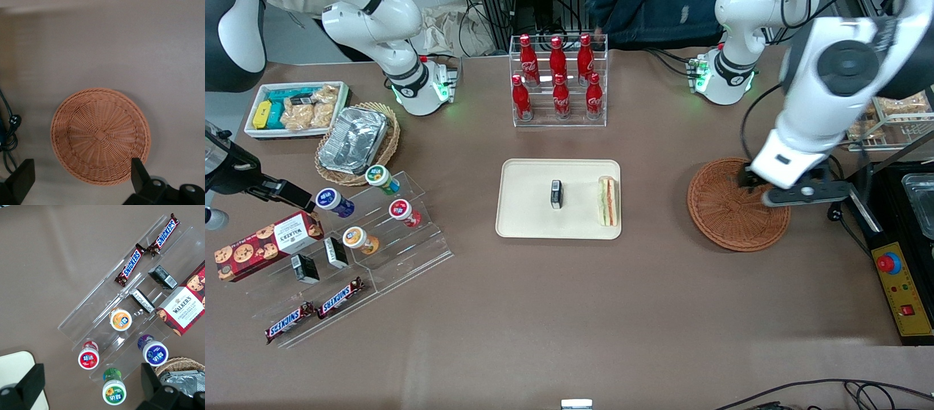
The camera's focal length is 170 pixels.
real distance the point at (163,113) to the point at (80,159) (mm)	297
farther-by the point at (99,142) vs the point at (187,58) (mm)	68
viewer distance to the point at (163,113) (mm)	483
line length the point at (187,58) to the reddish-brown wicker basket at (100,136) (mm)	336
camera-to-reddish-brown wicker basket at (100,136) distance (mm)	515
